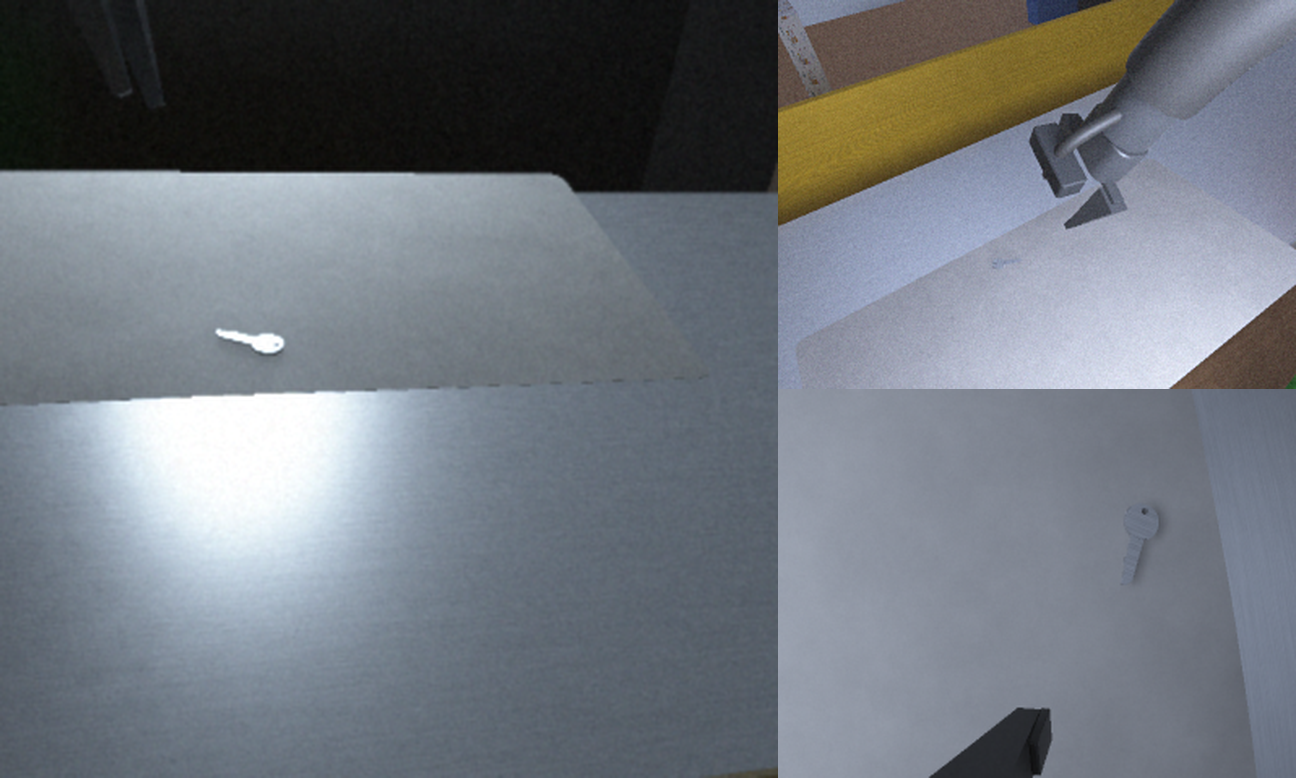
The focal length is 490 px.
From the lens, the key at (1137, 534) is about 9.9 in away.
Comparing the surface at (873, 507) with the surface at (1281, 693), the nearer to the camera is the surface at (873, 507).
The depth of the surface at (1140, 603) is 9.9 in.
